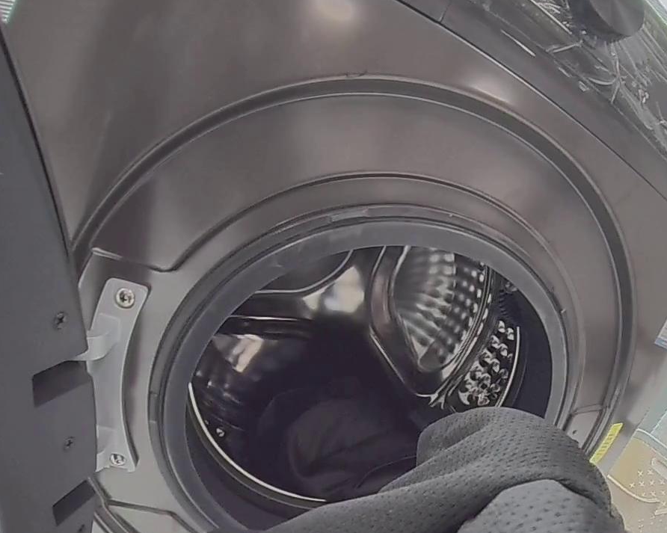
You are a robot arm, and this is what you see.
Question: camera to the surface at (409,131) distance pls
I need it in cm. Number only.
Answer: 20.7

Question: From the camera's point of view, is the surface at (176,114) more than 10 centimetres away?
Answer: yes

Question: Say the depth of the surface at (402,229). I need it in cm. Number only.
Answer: 21.7

